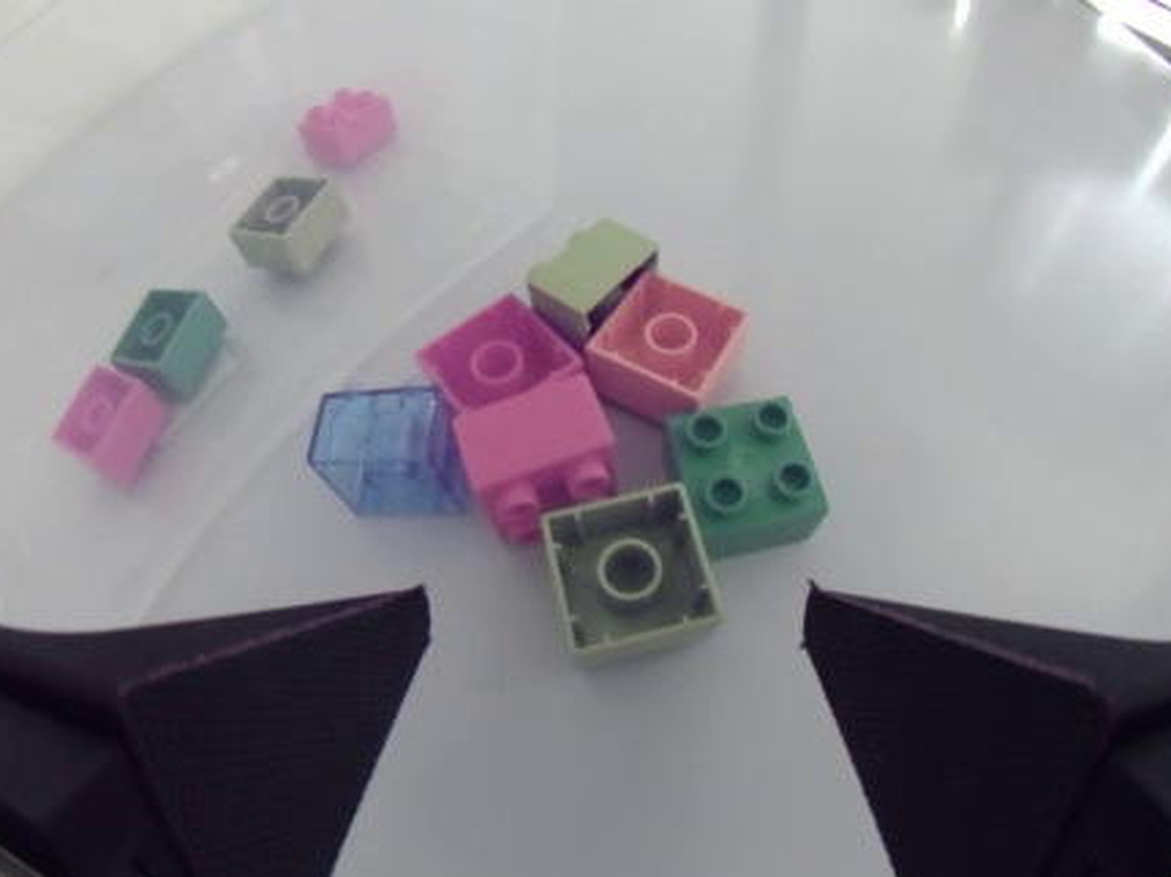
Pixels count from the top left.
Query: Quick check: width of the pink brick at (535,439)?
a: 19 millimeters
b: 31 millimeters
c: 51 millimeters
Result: b: 31 millimeters
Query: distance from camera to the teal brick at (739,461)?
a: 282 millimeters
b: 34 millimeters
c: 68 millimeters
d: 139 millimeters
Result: d: 139 millimeters
